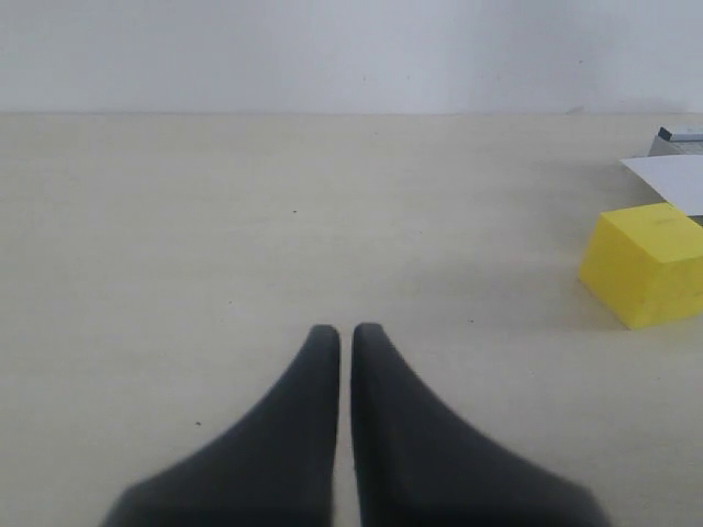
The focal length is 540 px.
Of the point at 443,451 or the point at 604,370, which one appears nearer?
the point at 443,451

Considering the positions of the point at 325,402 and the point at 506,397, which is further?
the point at 506,397

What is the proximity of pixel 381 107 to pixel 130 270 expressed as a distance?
384mm

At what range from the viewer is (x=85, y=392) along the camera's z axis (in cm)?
32.6

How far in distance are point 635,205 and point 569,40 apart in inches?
9.33

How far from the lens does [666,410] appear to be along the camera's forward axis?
33.0 centimetres

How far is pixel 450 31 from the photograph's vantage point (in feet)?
2.056

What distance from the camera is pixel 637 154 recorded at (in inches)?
24.22

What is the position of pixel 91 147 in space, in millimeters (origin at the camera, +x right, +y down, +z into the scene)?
(-275, -97, 581)

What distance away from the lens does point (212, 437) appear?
30.4cm

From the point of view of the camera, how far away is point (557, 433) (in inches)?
12.36

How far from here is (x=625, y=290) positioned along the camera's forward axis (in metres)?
0.381

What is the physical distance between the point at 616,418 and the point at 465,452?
30.4 cm

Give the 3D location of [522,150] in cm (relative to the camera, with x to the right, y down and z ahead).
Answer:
(19.5, -10.0, 61.3)

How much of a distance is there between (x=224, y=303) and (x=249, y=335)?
3.9 centimetres

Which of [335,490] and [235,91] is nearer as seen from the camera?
[335,490]

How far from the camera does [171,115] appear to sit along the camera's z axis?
25.89 inches

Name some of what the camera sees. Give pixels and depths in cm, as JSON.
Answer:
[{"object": "cube", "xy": [649, 265], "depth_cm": 35.5}]
